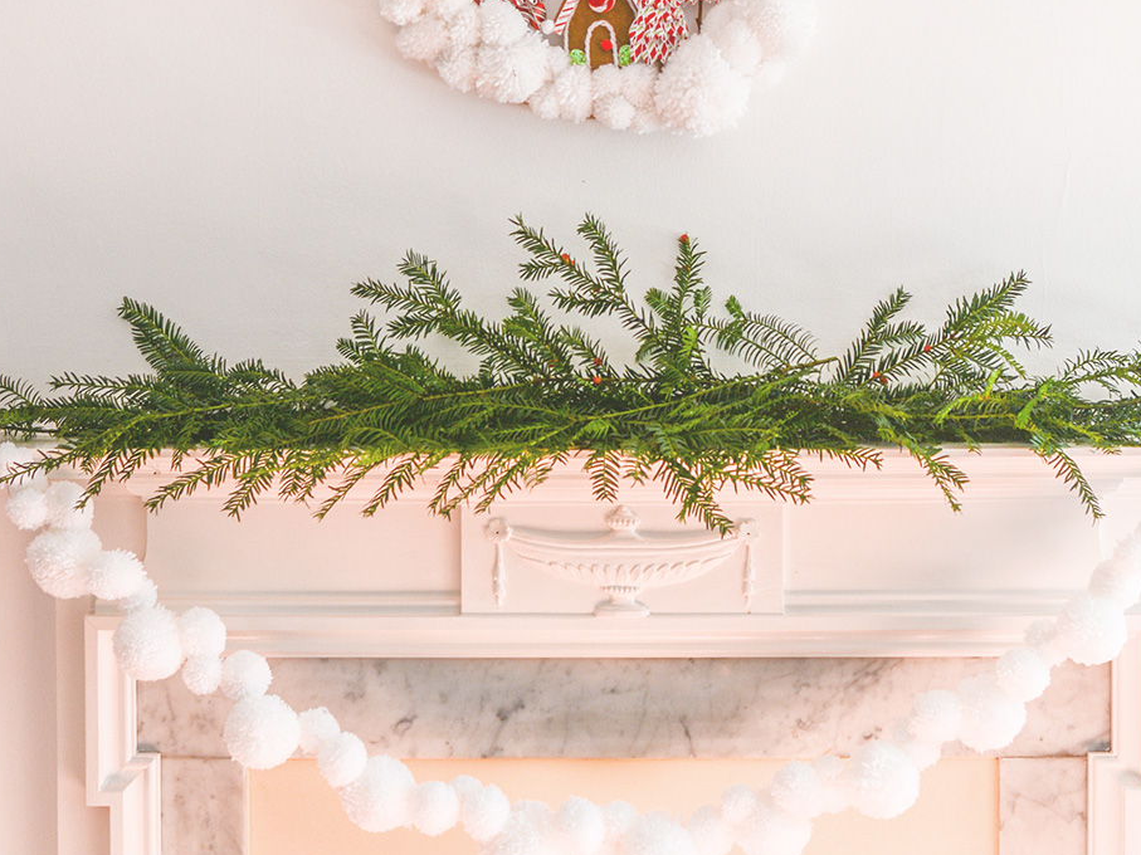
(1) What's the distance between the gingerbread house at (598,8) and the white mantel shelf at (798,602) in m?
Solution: 0.67 m
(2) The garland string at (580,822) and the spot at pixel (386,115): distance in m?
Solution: 0.77 m
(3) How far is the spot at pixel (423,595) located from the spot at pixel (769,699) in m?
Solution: 0.39 m
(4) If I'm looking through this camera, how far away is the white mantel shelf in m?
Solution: 1.35 m
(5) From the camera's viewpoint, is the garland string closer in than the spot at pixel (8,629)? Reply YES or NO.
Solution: YES
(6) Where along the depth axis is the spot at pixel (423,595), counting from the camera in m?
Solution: 1.35 m
